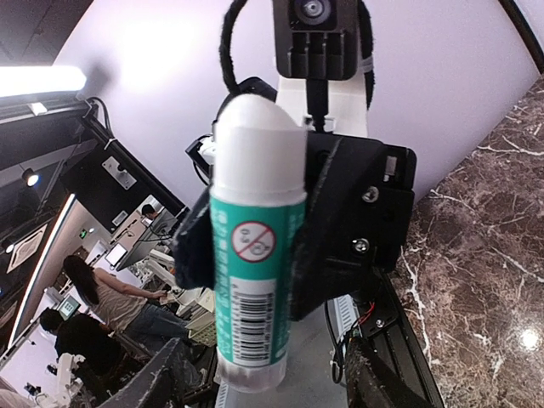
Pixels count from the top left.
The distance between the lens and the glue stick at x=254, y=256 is 2.5 inches.
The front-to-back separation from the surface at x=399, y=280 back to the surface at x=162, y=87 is 4.6 inches.
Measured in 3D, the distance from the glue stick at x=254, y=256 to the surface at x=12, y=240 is 198.6 inches.
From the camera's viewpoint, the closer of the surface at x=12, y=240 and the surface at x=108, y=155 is the surface at x=108, y=155.
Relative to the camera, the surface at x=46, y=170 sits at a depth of 136.5 inches.
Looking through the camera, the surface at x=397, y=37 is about 20.8 inches away.
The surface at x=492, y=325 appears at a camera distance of 10.9 inches.
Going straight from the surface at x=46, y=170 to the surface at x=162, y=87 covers 163.2 inches.
